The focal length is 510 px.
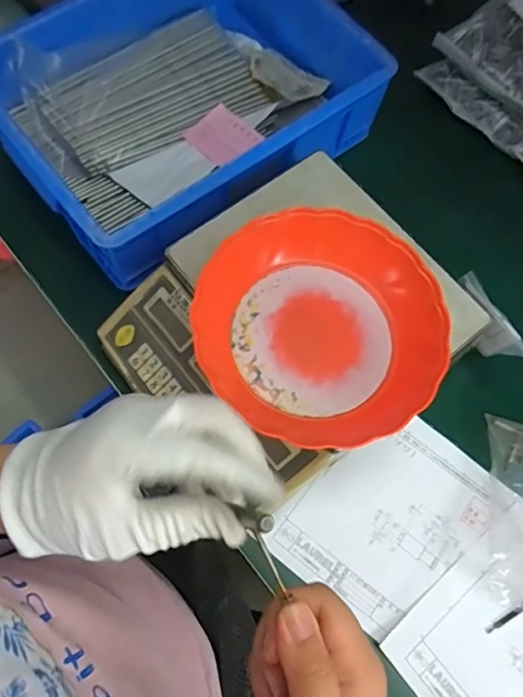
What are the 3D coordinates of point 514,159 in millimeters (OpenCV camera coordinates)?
(323, -241, 681)

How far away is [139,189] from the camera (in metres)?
0.600

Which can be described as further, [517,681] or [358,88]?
[358,88]

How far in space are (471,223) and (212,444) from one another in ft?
1.994

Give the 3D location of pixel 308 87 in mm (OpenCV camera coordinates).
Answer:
(59, -331, 668)

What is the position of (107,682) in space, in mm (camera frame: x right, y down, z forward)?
(-84, 182, 271)

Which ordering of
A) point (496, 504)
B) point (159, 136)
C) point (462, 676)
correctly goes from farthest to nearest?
point (159, 136)
point (496, 504)
point (462, 676)

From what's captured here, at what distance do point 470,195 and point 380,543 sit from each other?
47.1 cm

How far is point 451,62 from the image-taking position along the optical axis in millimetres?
679

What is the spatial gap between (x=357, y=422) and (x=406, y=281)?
129 millimetres

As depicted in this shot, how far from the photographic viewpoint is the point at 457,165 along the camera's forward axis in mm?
693

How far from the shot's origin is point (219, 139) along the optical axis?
2.053 ft

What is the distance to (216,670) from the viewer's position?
383 mm

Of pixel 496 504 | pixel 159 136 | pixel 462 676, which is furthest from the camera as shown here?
pixel 159 136

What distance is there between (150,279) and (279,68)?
35.1 cm

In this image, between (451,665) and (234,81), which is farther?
(234,81)

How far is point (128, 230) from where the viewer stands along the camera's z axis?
501mm

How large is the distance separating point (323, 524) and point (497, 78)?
56.7 centimetres

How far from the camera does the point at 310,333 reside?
467mm

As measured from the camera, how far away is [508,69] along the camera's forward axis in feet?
2.103

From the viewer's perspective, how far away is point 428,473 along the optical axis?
547mm

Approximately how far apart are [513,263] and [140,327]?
1.683 ft

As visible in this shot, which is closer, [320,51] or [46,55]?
[46,55]
